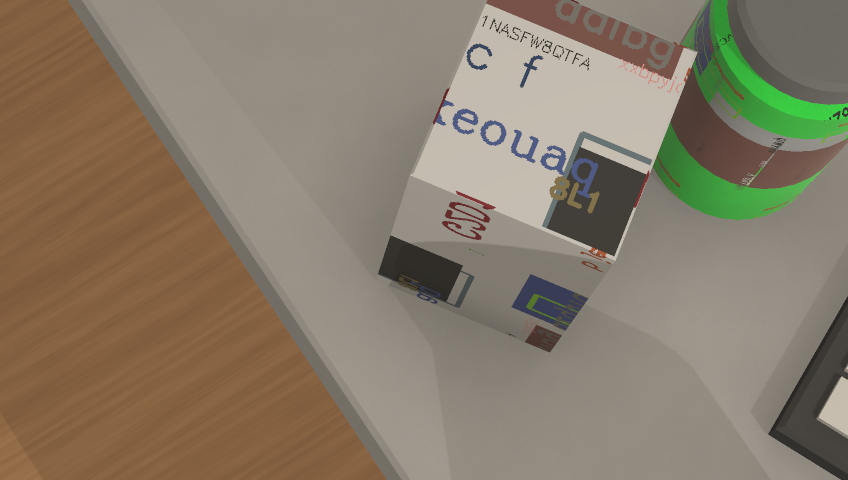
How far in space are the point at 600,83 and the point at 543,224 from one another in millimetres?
45

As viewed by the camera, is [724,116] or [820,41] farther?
[724,116]

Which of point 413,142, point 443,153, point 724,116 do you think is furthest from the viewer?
point 413,142

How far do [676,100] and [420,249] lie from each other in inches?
3.88

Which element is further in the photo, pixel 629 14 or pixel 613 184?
pixel 629 14

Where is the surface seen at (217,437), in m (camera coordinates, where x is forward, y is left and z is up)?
(1.536, 0.137, -0.131)

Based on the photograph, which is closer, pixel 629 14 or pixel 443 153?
pixel 443 153

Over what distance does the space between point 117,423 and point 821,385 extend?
2.784 feet

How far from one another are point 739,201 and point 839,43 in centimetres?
10.9

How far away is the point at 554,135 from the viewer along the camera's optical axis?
651 mm

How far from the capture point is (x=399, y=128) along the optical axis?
77.7 centimetres

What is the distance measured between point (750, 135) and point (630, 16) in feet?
0.371

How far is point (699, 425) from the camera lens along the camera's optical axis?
2.498ft

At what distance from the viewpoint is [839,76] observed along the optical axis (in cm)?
65.2

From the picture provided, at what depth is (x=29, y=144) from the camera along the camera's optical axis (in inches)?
61.99

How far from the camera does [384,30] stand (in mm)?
786

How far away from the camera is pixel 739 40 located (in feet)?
2.173

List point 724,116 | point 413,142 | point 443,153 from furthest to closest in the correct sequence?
point 413,142
point 724,116
point 443,153

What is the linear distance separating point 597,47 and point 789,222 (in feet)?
0.497

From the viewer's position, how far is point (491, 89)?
2.143 feet

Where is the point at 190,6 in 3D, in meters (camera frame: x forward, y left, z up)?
(0.781, 0.079, 0.079)

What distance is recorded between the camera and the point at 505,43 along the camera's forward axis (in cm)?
65.7

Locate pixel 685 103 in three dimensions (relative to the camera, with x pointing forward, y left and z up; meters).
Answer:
(0.720, -0.081, 0.042)
